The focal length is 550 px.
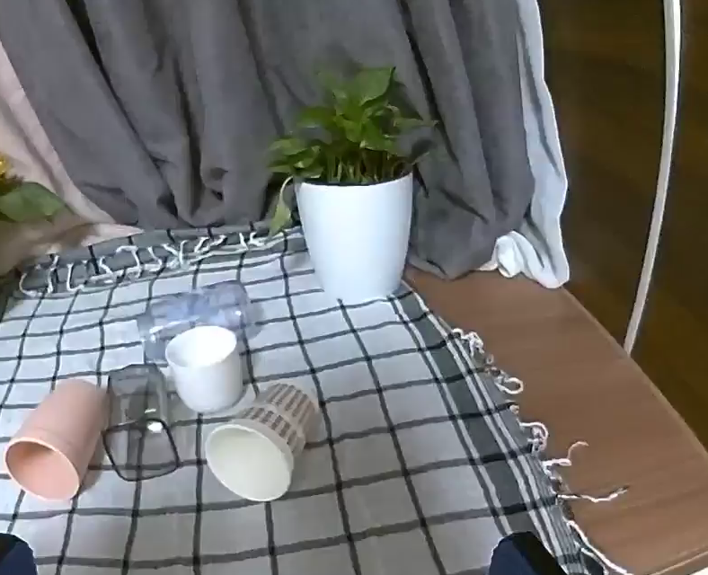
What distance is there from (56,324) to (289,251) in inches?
13.66

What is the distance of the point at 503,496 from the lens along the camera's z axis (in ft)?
1.345

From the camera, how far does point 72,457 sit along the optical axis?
39.3 centimetres

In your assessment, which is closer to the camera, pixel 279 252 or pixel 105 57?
pixel 105 57

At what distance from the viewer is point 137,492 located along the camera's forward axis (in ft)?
1.375

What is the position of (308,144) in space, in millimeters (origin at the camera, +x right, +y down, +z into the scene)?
(-47, -163, 613)

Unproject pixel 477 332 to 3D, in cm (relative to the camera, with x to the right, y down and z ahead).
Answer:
(14.1, 4.8, 62.1)

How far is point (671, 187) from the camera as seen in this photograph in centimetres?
47.3

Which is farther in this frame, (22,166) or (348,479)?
(22,166)

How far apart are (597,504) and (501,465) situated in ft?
0.298

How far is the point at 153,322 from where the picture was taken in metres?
0.560

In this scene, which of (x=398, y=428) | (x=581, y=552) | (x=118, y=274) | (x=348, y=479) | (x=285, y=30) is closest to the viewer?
(x=581, y=552)

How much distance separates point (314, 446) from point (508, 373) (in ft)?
0.721

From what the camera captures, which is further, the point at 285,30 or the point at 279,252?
the point at 279,252

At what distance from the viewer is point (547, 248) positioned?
27.70 inches

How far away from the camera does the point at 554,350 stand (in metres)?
0.587

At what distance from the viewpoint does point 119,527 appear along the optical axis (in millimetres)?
386

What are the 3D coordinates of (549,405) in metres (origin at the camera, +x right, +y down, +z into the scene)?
(0.194, 0.108, 0.510)

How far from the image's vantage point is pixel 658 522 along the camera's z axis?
15.01 inches

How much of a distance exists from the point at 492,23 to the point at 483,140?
145 mm

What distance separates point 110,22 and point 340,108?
32.2 centimetres

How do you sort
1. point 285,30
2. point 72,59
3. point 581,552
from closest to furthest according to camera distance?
1. point 581,552
2. point 72,59
3. point 285,30

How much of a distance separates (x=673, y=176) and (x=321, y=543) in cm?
46.0
